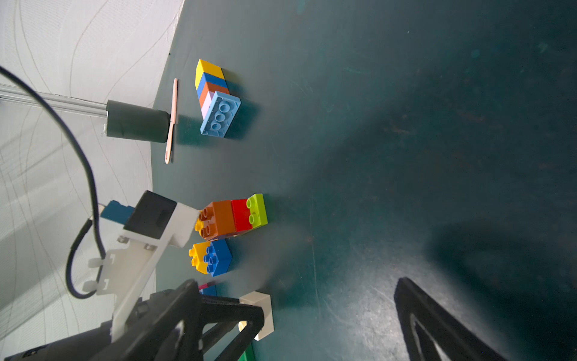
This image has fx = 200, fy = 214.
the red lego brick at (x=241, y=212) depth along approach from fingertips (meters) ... 0.119
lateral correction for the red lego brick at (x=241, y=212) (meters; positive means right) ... -0.056
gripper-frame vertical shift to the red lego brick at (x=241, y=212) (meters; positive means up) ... -0.042
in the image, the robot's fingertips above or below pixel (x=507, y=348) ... above
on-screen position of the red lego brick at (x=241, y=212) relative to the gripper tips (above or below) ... above
